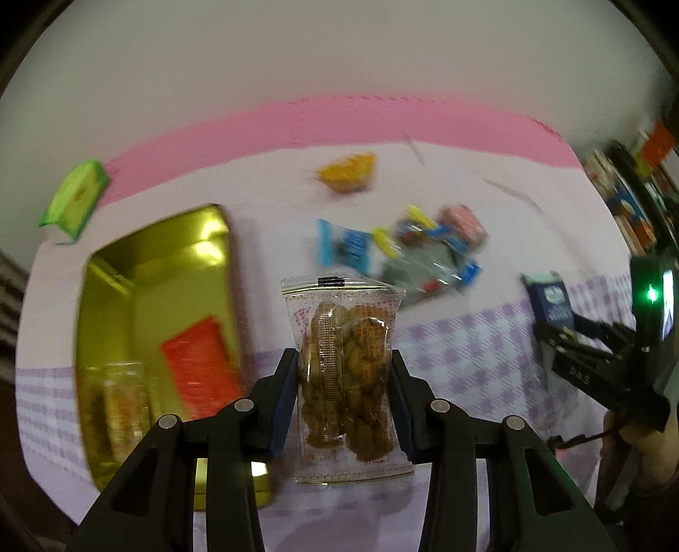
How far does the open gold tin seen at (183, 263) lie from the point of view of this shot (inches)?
8.9 in
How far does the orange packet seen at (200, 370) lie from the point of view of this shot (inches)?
6.9 in
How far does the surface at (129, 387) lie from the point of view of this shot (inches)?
6.4 in
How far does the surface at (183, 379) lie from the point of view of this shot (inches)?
6.7 in
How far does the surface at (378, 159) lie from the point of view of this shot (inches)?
11.5 in
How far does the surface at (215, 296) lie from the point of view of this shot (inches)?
8.5 in
